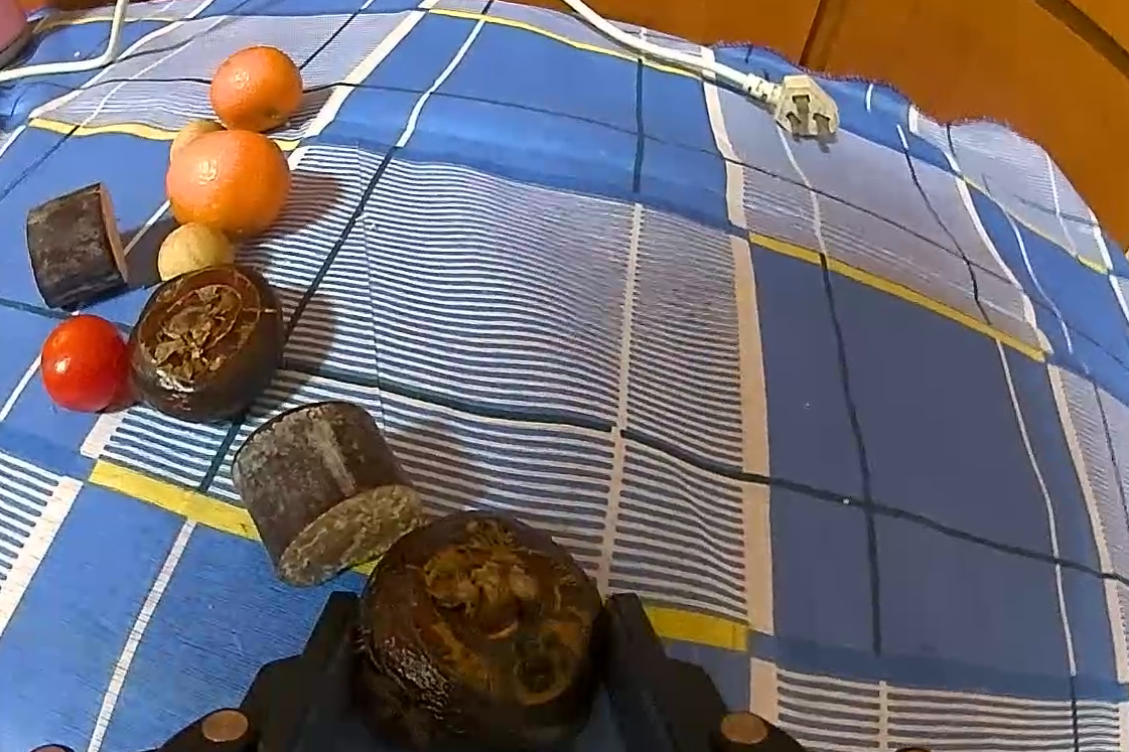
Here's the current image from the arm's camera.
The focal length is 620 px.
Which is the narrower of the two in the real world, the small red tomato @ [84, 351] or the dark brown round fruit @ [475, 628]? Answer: the small red tomato
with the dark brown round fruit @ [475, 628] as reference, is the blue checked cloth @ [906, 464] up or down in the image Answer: up
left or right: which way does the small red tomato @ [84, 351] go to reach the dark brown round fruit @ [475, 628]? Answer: right
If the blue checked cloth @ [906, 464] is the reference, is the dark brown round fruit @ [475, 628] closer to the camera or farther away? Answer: closer
